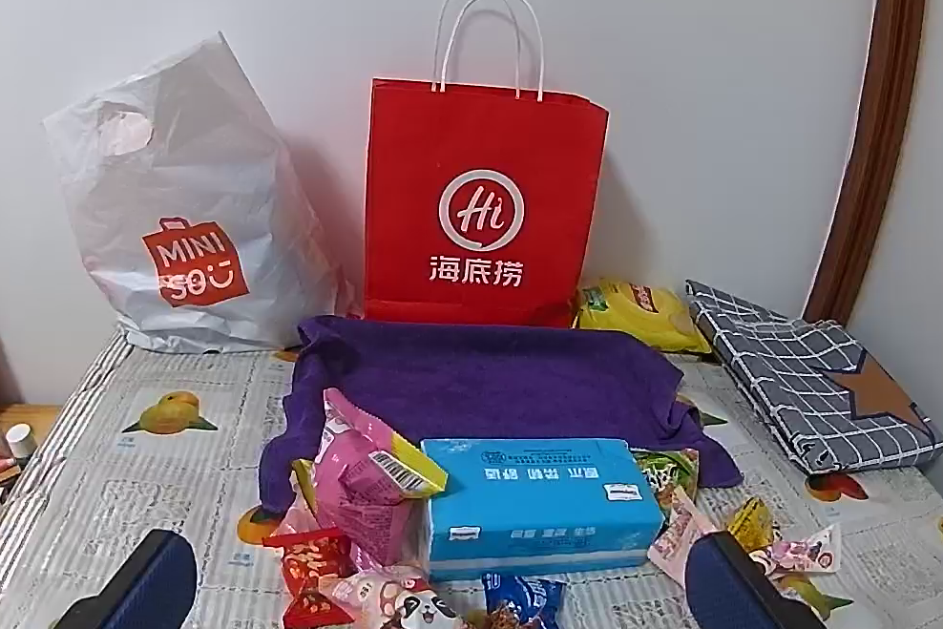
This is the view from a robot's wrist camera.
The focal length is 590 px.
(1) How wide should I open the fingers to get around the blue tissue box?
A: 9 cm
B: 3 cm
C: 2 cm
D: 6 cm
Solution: A
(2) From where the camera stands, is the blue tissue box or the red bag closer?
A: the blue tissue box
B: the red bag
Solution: A
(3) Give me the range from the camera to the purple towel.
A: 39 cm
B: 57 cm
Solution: B
